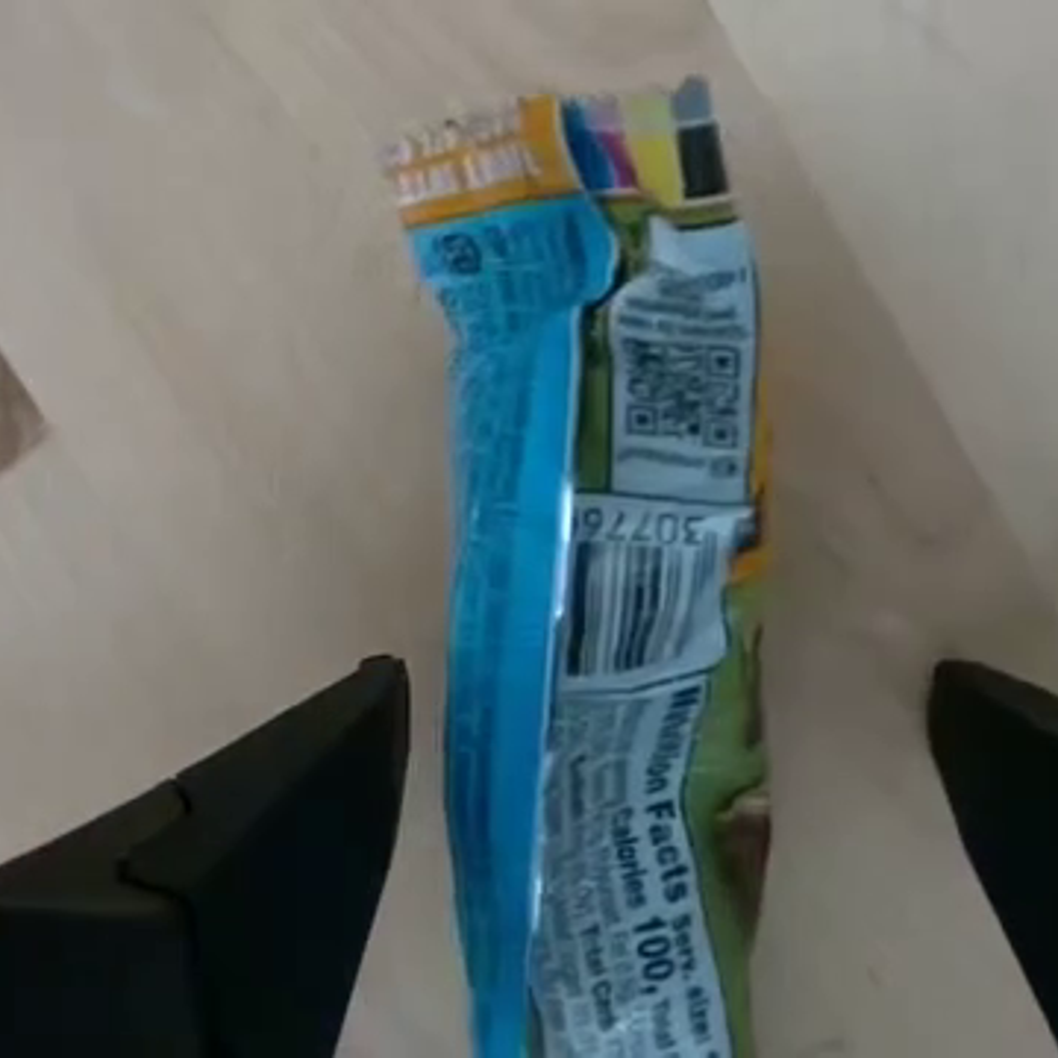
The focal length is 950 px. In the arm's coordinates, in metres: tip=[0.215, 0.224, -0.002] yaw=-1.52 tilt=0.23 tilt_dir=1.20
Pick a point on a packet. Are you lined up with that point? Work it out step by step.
Packet: at (562, 192)
Where the gripper would land: (675, 696)
Error right in the picture ≈ -0.008 m
Error up in the picture ≈ 0.053 m
Picture right, in the arm's axes = (cos(yaw), sin(yaw)) = (cos(-1.52), sin(-1.52)) = (0.051, -0.999)
Picture up, in the arm's axes = (-sin(yaw), cos(yaw)) = (0.999, 0.051)
Move = error right × picture right + error up × picture up = -0.008 × (0.051, -0.999) + 0.053 × (0.999, 0.051) = (0.053, 0.011) m
New position = tip + move = (0.215, 0.224) + (0.053, 0.011) = (0.268, 0.235) m
Distance to move = √(0.053² + 0.011²) = 0.054 m
Lined up (within 0.02 m)? 0.054 ≥ 0.02, so no
